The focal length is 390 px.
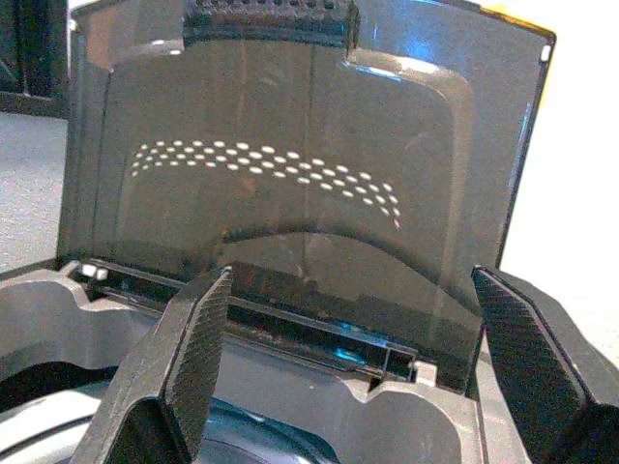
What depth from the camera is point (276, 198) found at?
0.357 meters

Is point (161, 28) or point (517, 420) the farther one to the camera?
point (161, 28)

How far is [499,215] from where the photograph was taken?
289 mm

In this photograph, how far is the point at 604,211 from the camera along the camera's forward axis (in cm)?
40.8

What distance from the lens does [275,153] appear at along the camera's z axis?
1.148 ft

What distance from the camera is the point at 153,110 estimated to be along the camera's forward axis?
38.5 centimetres

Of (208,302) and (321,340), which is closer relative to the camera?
(208,302)

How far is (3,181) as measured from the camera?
49.8 centimetres

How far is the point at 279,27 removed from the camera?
328mm

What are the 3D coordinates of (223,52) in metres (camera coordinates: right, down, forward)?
(-0.077, -0.157, 0.349)

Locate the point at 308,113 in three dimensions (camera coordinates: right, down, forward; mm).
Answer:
(-2, -97, 334)

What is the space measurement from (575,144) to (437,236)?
8.75 inches

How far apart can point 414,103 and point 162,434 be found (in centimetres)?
28.9

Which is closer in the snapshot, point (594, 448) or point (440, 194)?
point (594, 448)

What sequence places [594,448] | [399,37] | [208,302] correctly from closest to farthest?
[594,448]
[208,302]
[399,37]

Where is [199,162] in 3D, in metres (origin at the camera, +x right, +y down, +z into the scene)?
(-0.107, -0.063, 0.378)

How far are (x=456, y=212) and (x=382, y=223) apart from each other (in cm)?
5.8

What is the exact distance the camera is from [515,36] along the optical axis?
275 millimetres

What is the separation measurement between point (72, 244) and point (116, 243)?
0.050 metres

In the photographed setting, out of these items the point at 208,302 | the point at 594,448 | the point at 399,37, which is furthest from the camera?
the point at 399,37

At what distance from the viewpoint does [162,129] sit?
386mm

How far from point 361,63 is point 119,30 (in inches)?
9.62

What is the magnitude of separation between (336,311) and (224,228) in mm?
133
